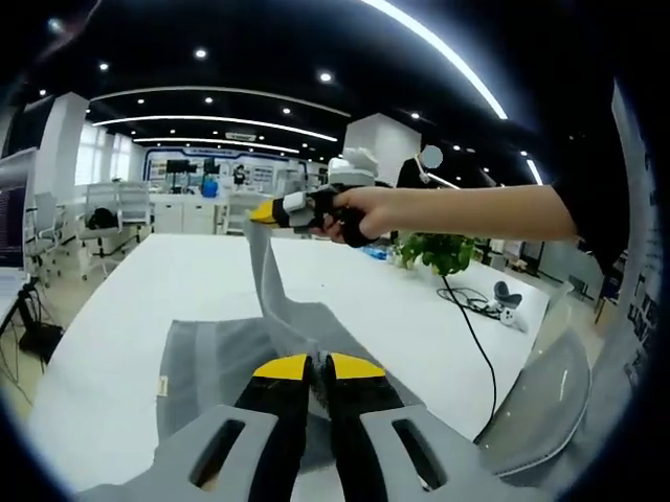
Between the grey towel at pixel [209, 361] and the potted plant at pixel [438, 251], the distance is 33.9 inches.
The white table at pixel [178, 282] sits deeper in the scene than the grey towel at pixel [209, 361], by 8.5 inches.
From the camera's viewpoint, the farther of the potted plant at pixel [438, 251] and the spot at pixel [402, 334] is the potted plant at pixel [438, 251].
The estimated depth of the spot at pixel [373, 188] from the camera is 10.5 inches.
